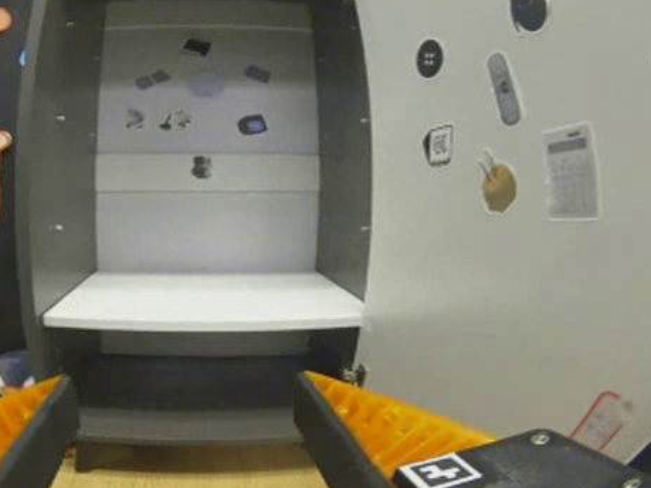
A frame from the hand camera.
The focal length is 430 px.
The camera sees pixel 186,315 at a depth of 47 centimeters.
Looking through the camera, pixel 160,463 is about 52 centimeters away.
The direct distance between pixel 186,315 and pixel 182,172 works out to 33 centimeters.
